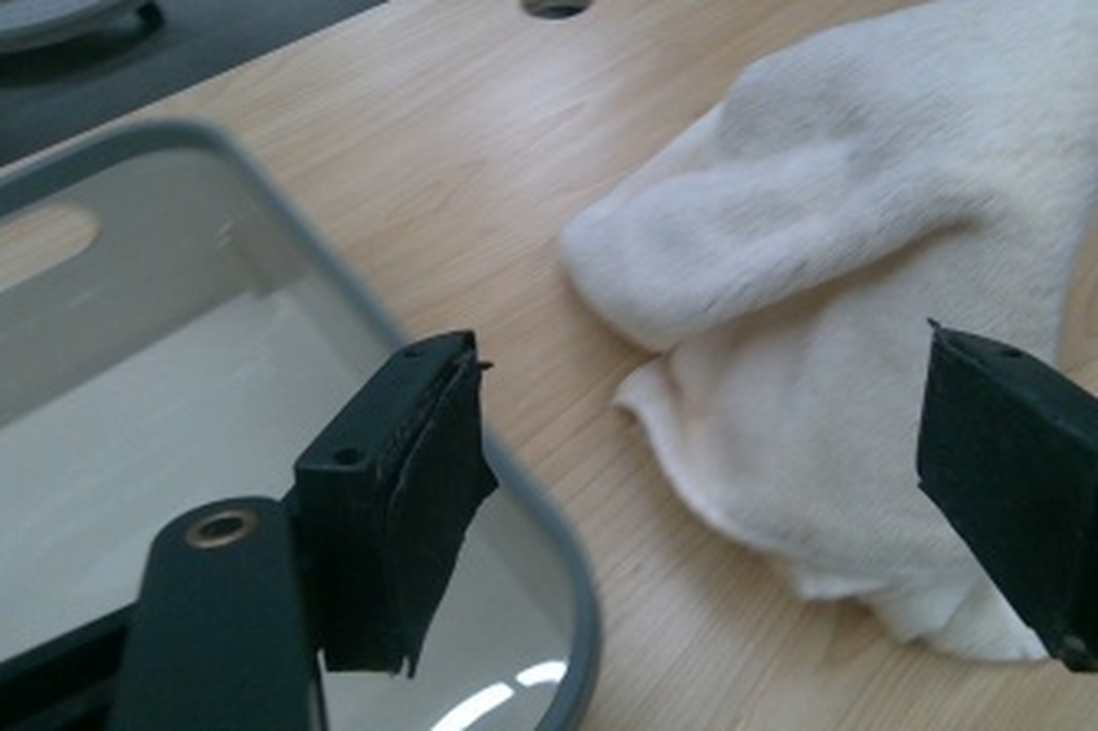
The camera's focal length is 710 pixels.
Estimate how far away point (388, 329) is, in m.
0.199
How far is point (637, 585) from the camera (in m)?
0.242
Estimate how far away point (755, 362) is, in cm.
24.4
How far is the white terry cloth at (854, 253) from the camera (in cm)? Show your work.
Actual size ≈ 18.2 cm
Endpoints: (772, 556), (921, 9)
Size in pixels = √((921 − 772)² + (556 − 9)²) = 567 px
Depth = focal length × actual size / size in pixels = 710 × 18.2 / 567 = 22.8 cm
